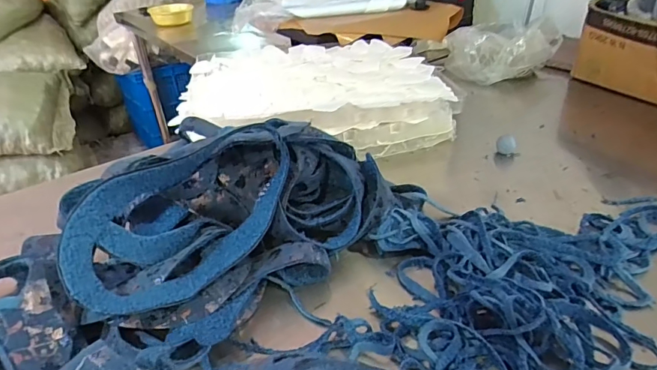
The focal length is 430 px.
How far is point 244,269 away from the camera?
1.526 feet

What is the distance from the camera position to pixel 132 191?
453mm

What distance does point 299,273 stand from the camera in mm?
499

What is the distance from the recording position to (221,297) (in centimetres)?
43.3

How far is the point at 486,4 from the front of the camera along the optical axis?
1462 mm

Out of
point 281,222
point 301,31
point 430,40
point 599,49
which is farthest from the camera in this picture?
point 430,40

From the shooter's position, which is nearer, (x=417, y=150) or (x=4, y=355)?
(x=4, y=355)

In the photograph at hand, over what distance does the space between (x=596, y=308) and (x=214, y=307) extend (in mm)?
382

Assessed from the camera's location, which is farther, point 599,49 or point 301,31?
point 301,31

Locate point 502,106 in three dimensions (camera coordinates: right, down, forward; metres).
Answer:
(0.412, -0.184, 1.029)

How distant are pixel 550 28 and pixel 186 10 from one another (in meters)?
1.427

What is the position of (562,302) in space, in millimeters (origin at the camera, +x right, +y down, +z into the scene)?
(229, 115, 420)

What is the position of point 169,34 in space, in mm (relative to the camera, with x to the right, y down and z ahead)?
(-662, -626, 1817)

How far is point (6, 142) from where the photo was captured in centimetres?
191.1

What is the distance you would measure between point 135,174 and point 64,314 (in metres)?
0.150

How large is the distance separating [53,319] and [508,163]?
69.0 centimetres

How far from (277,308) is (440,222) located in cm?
23.7

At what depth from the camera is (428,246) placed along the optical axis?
51.7cm

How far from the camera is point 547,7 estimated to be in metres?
1.303

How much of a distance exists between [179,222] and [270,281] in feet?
0.477

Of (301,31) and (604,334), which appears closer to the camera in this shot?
(604,334)

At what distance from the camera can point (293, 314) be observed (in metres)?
0.457

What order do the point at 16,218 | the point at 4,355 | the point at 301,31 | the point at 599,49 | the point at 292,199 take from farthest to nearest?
the point at 301,31
the point at 599,49
the point at 16,218
the point at 292,199
the point at 4,355
